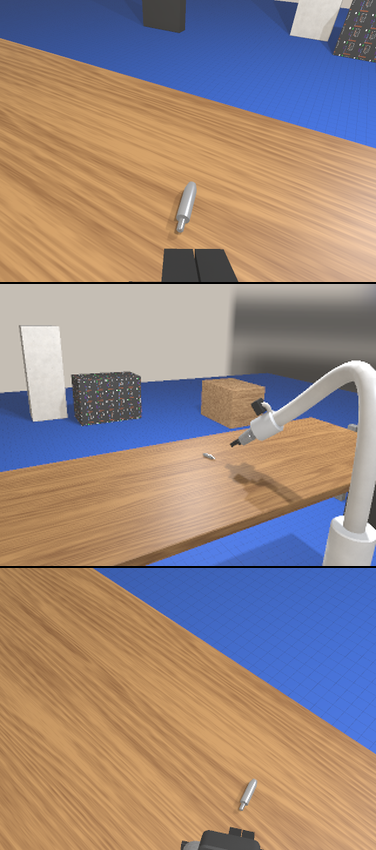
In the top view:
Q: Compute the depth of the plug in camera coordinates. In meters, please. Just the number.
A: 0.218
